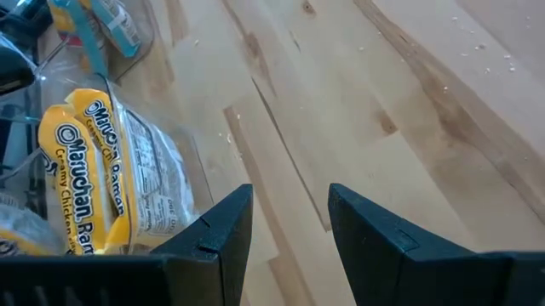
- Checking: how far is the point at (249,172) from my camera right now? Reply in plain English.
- Measured from the camera, the point at (249,172) is 10.3 inches away.
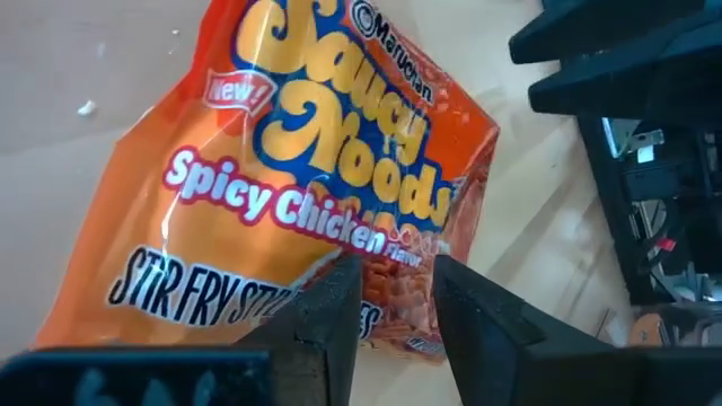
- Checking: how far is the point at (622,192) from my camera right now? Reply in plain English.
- Measured from the camera, the point at (622,192) is 14.9 inches away.
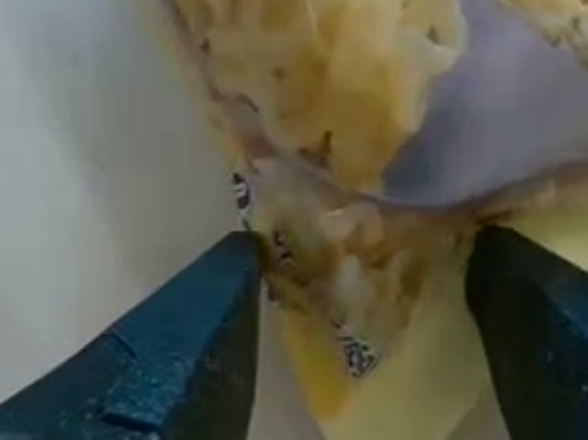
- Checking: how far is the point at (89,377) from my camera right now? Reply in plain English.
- Measured from the camera, the point at (89,377) is 2.7 inches away.
